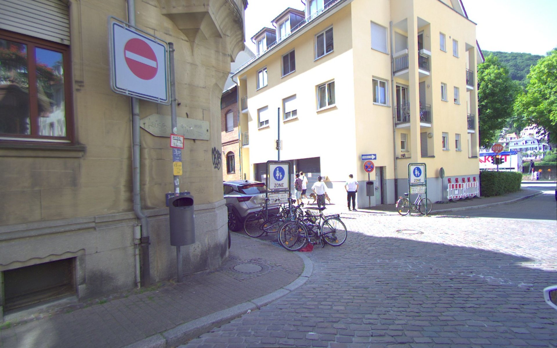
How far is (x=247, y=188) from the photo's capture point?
31.7 feet

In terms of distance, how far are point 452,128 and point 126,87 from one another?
1868 cm

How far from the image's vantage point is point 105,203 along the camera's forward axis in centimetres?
390

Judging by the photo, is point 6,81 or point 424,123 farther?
point 424,123

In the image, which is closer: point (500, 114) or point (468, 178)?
point (468, 178)

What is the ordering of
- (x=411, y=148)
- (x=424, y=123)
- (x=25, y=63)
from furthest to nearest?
1. (x=424, y=123)
2. (x=411, y=148)
3. (x=25, y=63)

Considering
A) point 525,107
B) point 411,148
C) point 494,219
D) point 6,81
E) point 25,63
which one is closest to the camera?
point 25,63

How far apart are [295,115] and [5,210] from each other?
15.6 metres

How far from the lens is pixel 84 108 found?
12.3 ft

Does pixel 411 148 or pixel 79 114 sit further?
pixel 411 148

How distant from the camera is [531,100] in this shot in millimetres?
36652

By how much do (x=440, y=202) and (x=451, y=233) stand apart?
7898 mm

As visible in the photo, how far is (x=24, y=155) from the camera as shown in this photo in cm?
331

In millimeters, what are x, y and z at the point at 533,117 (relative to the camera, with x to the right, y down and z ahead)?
(32266, -7253, 36409)

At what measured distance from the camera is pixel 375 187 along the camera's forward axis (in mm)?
15551

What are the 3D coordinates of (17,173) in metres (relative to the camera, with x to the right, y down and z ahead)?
(-3.01, -0.03, 3.27)

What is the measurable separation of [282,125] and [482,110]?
36.7m

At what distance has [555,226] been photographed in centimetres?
799

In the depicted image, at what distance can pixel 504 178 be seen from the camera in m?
21.8

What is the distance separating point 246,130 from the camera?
23.9m

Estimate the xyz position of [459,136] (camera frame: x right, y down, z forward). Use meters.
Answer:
(11.31, -2.41, 18.04)

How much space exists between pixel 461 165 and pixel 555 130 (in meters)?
31.5

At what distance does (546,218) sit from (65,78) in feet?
43.5
